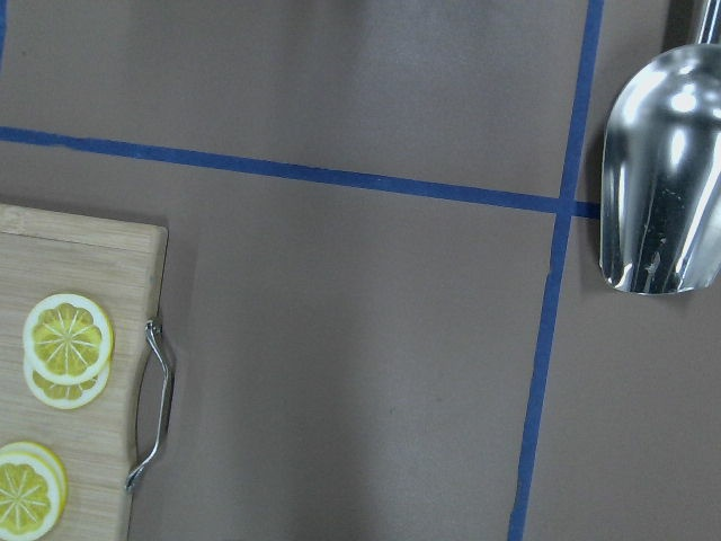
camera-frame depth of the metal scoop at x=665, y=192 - 0.312 m
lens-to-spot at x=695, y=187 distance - 0.308 m
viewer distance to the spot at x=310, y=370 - 0.348 m
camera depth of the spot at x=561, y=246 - 0.338 m
